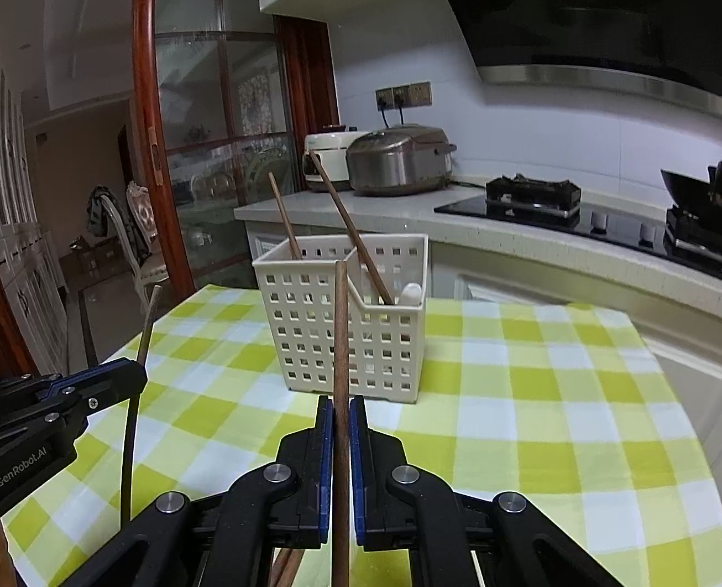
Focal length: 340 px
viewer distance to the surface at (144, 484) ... 23 cm
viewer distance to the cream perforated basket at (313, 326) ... 31 cm
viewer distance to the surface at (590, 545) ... 15 cm
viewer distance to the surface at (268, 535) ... 6 cm
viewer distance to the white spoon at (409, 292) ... 27 cm
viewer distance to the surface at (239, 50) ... 113 cm
